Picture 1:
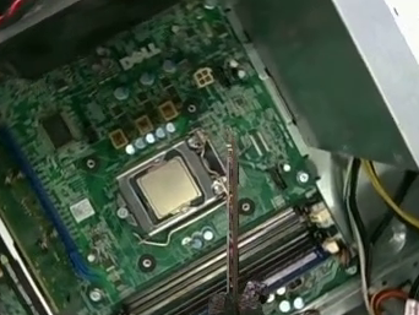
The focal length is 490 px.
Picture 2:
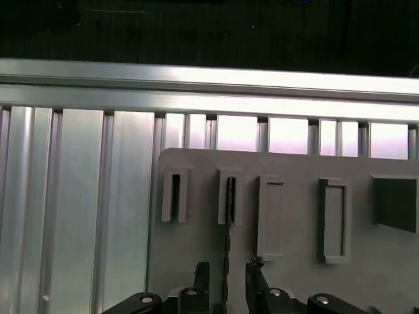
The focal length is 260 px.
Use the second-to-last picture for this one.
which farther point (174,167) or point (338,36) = point (174,167)
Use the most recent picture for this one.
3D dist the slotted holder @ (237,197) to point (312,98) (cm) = 10.2
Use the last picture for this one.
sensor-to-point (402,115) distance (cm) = 20.2
